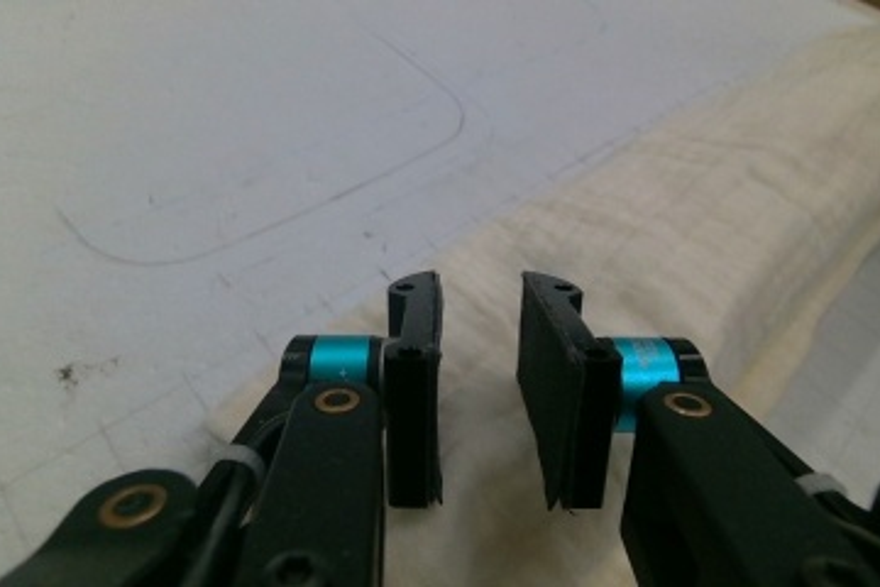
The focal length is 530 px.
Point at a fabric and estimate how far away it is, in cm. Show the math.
Location: (710, 236)
Edge pixels: (531, 201), (777, 394)
Apparent size = sqrt((777 - 531)**2 + (394 - 201)**2) = 313 px
Physical size ~ 9.4 cm
Distance = focal length * physical size / apparent size = 530 * 9.4 / 313 = 15.9 cm
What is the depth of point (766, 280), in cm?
16.4
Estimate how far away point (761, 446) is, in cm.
6.1
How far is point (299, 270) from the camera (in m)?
0.152
